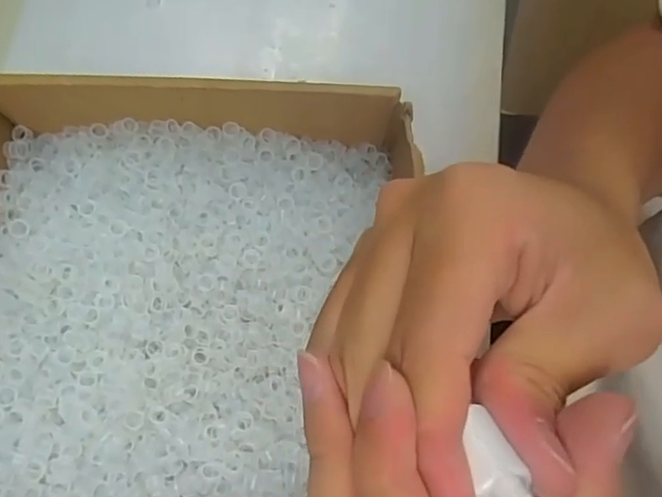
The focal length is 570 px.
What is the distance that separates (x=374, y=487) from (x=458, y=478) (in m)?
0.018

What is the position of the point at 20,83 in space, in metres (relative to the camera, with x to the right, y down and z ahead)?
(-0.142, -0.076, 0.250)

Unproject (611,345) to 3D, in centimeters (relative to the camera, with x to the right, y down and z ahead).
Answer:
(7.0, 2.4, 14.7)

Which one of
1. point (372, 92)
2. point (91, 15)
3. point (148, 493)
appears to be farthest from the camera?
point (91, 15)

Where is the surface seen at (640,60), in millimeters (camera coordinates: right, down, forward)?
(163, -100, 305)

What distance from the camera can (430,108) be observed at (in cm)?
35.4

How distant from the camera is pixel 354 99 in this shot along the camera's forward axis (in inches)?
10.43

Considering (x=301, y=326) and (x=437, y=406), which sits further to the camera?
(x=301, y=326)

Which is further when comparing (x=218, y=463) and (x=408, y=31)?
(x=408, y=31)

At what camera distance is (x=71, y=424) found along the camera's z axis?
0.794 ft

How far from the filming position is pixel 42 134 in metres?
0.288

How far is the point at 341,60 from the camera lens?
0.349m

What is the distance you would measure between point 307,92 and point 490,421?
17.5 cm

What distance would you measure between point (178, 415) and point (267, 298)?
0.222 feet

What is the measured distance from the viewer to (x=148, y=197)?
27.9 centimetres

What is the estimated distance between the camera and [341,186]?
0.287m

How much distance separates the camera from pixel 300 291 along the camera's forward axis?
10.81 inches

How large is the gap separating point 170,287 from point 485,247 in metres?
0.181

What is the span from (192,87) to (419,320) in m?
0.174

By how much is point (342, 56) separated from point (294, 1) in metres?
0.050

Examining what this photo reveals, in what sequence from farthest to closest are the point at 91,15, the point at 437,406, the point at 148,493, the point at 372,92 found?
the point at 91,15, the point at 372,92, the point at 148,493, the point at 437,406

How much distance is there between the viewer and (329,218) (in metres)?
0.281

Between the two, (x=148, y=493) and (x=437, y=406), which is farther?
(x=148, y=493)
